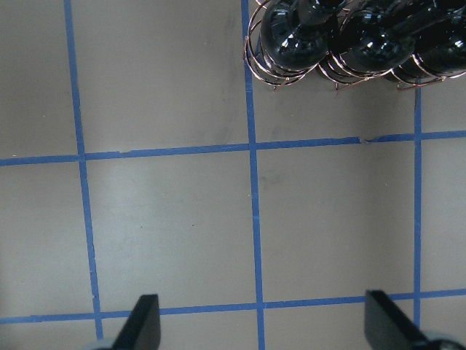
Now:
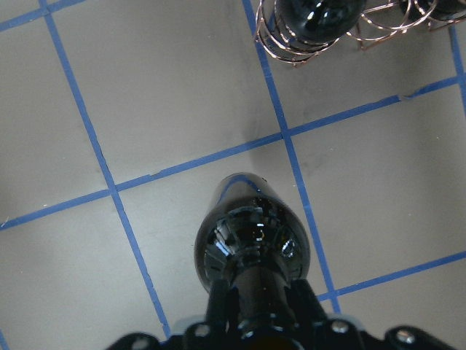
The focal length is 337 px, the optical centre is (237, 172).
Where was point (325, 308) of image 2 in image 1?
[250, 318]
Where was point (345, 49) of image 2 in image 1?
[321, 86]
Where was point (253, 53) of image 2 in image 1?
[240, 68]
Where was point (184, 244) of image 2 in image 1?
[134, 225]
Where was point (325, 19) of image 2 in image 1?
[296, 48]
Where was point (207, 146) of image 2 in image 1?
[178, 139]
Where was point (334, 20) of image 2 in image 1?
[304, 51]
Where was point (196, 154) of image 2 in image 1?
[167, 144]
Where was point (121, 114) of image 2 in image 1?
[108, 90]
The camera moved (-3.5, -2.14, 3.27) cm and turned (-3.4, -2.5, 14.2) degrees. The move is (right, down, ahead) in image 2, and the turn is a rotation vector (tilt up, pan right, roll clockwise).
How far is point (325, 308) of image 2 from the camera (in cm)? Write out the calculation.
Same point in image 1: (250, 318)
Lens distortion: small
Without the rotation = (250, 318) rotated by (3.4, 2.5, -14.2) degrees = (297, 286)
Parallax in x = 297 - 325 = -28 px
Pixels from centre = 297 - 237 = 60 px
Depth = (focal length × move right - pixels from centre × move ahead) / parallax = (337 × (-3.5) - 60 × 3.27) / (-28) = (-1179.5 - 196.2) / (-28) = -1375.7 / (-28) = 49.1 cm
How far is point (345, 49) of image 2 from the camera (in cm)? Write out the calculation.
Same point in image 1: (321, 86)
Lens distortion: small
Without the rotation = (321, 86) rotated by (3.4, 2.5, -14.2) degrees = (311, 43)
Parallax in x = 311 - 345 = -34 px
Pixels from centre = 311 - 237 = 74 px
Depth = (focal length × move right - pixels from centre × move ahead) / parallax = (337 × (-3.5) - 74 × 3.27) / (-34) = (-1179.5 - 241.98) / (-34) = -1421.48 / (-34) = 41.8 cm
